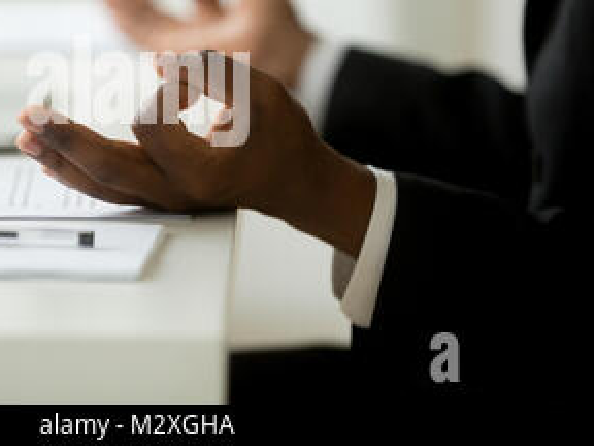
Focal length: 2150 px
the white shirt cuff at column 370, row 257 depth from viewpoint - 109.3 centimetres
